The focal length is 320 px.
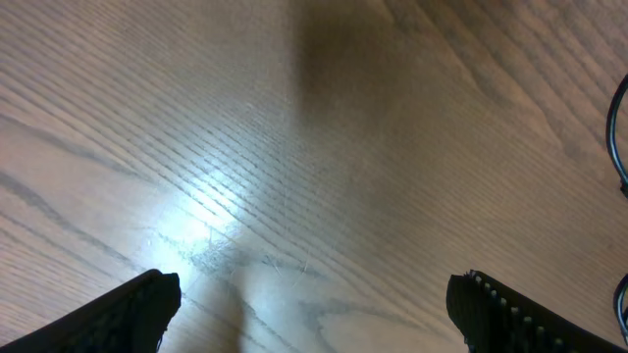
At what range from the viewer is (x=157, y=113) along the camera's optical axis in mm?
218

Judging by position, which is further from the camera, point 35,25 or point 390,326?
point 390,326

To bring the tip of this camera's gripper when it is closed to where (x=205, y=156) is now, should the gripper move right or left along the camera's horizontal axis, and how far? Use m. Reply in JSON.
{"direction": "left", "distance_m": 0.078}

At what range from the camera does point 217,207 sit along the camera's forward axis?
23.8cm

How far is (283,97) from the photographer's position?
220 millimetres

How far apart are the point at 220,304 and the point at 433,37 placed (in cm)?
25.7

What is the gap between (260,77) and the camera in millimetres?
216

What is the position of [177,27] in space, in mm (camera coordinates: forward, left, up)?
(205, 90, 97)

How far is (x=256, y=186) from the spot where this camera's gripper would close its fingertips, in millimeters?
149

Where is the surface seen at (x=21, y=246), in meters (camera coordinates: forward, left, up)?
(0.238, 0.222, -0.052)

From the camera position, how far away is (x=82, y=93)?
21.2cm

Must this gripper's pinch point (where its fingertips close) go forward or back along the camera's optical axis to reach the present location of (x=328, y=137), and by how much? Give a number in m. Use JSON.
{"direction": "forward", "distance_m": 0.133}

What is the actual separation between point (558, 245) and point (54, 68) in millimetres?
398

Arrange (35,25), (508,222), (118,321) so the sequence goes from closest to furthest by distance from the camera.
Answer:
1. (118,321)
2. (35,25)
3. (508,222)

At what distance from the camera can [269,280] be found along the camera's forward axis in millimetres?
256

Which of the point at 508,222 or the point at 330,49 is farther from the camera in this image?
the point at 508,222

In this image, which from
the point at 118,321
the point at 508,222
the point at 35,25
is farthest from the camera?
the point at 508,222

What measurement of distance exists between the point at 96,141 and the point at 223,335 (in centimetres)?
18.2

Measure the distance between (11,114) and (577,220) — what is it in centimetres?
42.8

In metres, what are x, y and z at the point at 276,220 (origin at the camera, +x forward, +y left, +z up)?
(0.243, 0.030, -0.033)

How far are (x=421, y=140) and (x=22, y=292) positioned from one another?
329 mm

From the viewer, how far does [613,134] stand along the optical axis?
0.237m

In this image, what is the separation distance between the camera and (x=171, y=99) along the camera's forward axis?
21.6 centimetres

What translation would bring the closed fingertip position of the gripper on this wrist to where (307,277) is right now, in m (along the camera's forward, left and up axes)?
(0.161, 0.006, -0.047)

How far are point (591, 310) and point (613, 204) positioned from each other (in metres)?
0.100

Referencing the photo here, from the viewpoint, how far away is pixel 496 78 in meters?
0.224

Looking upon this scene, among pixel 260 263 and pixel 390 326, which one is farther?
pixel 390 326
